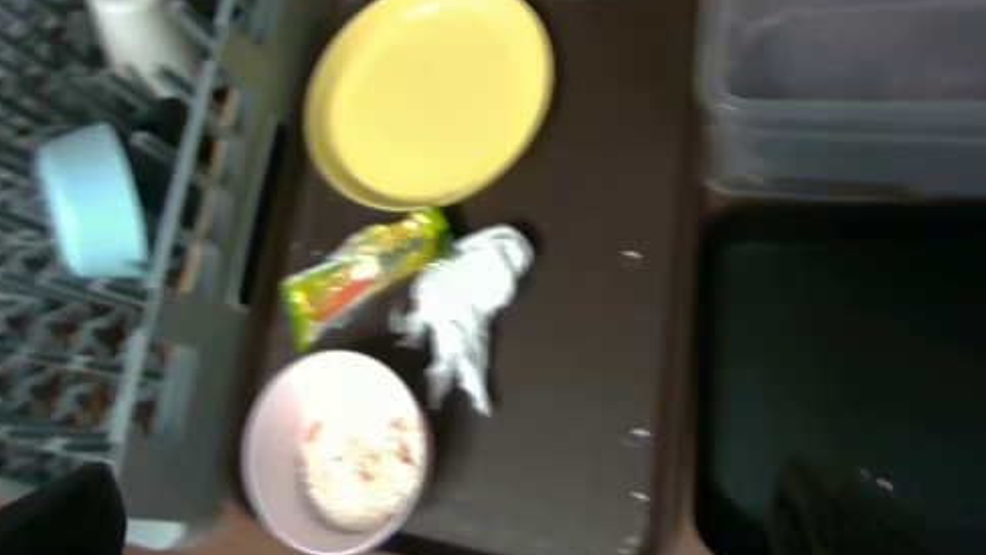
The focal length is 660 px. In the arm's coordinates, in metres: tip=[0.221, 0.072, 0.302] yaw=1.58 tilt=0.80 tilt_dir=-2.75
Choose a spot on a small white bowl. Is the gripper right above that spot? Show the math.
Small white bowl: at (339, 381)
Where the gripper would land: (629, 491)
Gap right in the picture: about -0.175 m
Gap up in the picture: about 0.067 m
Picture right, in the arm's axes = (cos(yaw), sin(yaw)) = (cos(1.58), sin(1.58)) = (-0.009, 1.000)
Picture up, in the arm's axes = (-sin(yaw), cos(yaw)) = (-1.000, -0.009)
Move = gap right * picture right + gap up * picture up = -0.175 * (-0.009, 1.000) + 0.067 * (-1.000, -0.009) = (-0.065, -0.176) m
Goal = tip + move = (0.221, 0.072) + (-0.065, -0.176) = (0.156, -0.104) m
Distance to move = sqrt((-0.065)^2 + (-0.176)^2) = 0.188 m
Lined up (within 0.02 m)? 0.188 >= 0.02, so no
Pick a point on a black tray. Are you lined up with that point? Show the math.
Black tray: at (535, 515)
Where the gripper would land: (629, 491)
Gap right in the picture: about -0.054 m
Gap up in the picture: about -0.014 m
Picture right, in the arm's axes = (cos(yaw), sin(yaw)) = (cos(1.58), sin(1.58)) = (-0.009, 1.000)
Picture up, in the arm's axes = (-sin(yaw), cos(yaw)) = (-1.000, -0.009)
Move = gap right * picture right + gap up * picture up = -0.054 * (-0.009, 1.000) + (-0.014) * (-1.000, -0.009) = (0.014, -0.054) m
Goal = tip + move = (0.221, 0.072) + (0.014, -0.054) = (0.235, 0.018) m
Distance to move = sqrt(0.014^2 + (-0.054)^2) = 0.056 m
Lined up (within 0.02 m)? 0.056 >= 0.02, so no
